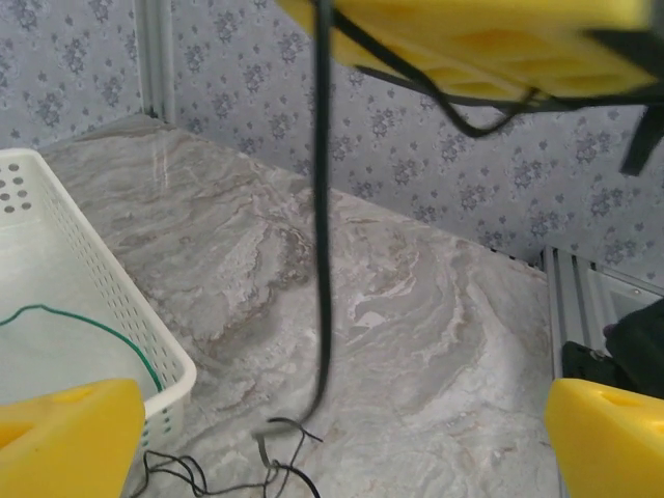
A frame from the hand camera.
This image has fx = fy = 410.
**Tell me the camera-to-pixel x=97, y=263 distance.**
roughly 34.3 centimetres

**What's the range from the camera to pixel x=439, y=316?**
roughly 46.6 centimetres

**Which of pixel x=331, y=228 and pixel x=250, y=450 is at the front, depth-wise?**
pixel x=250, y=450

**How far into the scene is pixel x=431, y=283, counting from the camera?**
roughly 50.8 centimetres

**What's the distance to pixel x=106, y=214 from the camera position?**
roughly 48.3 centimetres

